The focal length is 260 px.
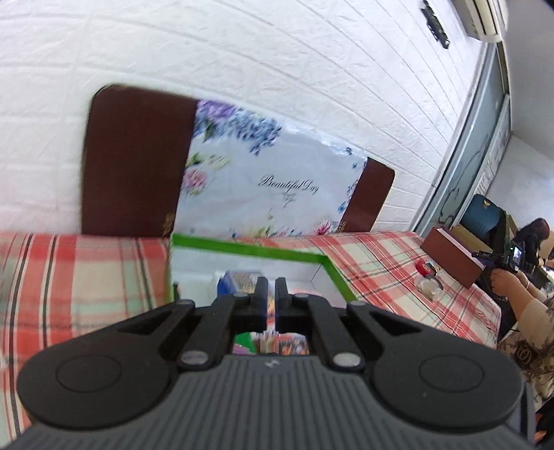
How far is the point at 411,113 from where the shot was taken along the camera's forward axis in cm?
69.1

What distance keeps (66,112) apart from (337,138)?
554 millimetres

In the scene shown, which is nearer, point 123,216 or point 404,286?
point 123,216

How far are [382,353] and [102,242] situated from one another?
42.3cm

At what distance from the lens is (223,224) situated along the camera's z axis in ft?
1.64

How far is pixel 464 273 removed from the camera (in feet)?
2.46

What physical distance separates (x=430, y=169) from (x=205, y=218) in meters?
1.01

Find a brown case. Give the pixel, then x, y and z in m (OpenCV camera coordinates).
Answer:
(450, 256), at (0.679, 0.127, 0.796)

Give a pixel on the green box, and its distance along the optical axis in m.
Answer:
(242, 248), 0.385 m

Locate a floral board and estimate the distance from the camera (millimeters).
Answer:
(263, 183), 498 millimeters

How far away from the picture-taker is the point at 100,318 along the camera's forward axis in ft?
0.80

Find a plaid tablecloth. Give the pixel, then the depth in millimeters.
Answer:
[80, 277], 278 millimeters

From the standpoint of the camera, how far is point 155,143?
34.8 centimetres

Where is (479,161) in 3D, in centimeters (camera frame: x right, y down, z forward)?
(160.1, -47.0, 145.8)

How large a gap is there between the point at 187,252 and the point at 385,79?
622mm

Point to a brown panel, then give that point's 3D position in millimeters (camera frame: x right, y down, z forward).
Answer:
[135, 163], at (-204, -90, 348)

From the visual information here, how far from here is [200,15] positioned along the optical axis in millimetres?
284

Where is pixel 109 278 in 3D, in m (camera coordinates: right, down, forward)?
(-0.223, 0.077, 0.303)

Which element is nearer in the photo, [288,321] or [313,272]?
[288,321]

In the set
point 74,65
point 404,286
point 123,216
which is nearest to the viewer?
point 74,65

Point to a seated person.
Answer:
[519, 305]

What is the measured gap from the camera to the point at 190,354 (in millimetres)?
60

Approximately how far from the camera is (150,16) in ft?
0.81
